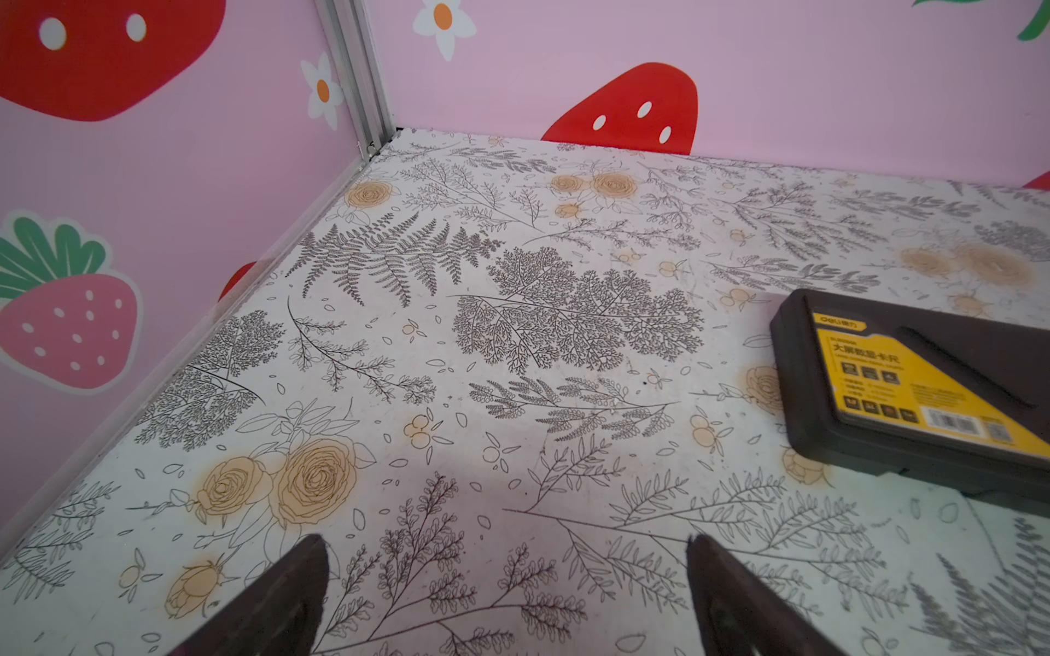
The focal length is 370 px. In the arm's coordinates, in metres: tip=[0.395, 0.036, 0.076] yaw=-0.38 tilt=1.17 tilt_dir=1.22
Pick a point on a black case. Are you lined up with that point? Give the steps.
Black case: at (824, 449)
Spot straight below the gripper: (515, 599)
Error right in the image ≈ 0.141 m
Error up in the image ≈ 0.051 m
Image right, in the arm's axes = (cos(yaw), sin(yaw)) = (cos(-0.38), sin(-0.38)) = (0.929, -0.371)
Image up, in the arm's axes = (-sin(yaw), cos(yaw)) = (0.371, 0.929)
Move = error right × image right + error up × image up = 0.141 × (0.929, -0.371) + 0.051 × (0.371, 0.929) = (0.150, -0.005) m
Target = tip + move = (0.395, 0.036) + (0.150, -0.005) = (0.545, 0.031) m
Length of the move = √(0.150² + (-0.005)²) = 0.150 m
Lined up (within 0.02 m)? 0.150 ≥ 0.02, so no
